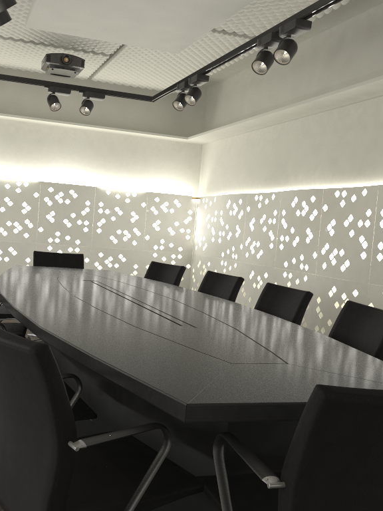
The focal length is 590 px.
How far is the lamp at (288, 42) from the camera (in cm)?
292.2
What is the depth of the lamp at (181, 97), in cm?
426.4
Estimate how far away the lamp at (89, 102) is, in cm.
478.0
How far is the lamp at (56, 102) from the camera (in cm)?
468.8
